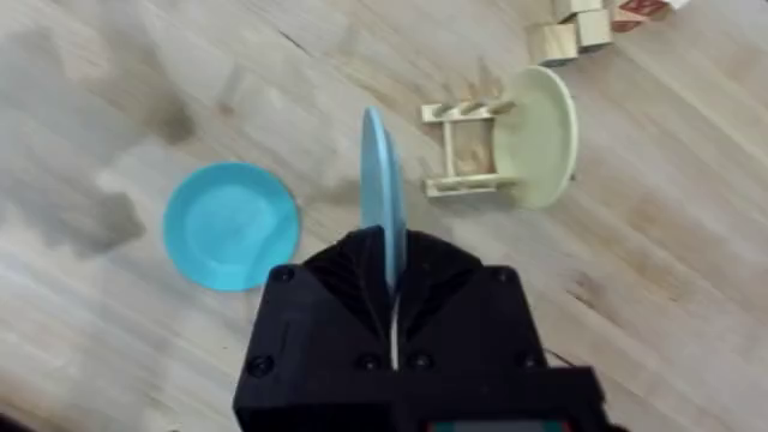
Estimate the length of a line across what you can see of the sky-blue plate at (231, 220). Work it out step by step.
Physical size ~ 11.6 cm
Edge pixels: (179, 270), (280, 182)
Size in pixels = sqrt((280 - 179)**2 + (270 - 182)**2) = 134 px
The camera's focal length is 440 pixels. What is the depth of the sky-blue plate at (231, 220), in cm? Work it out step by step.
Depth = focal length * physical size / size in pixels = 440 * 11.6 / 134 = 38.1 cm
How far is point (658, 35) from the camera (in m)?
0.434
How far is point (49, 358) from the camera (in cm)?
37.8
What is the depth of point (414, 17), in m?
0.403
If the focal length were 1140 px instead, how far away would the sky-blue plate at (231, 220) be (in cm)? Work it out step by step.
Depth = focal length * physical size / size in pixels = 1140 * 11.6 / 134 = 98.7 cm
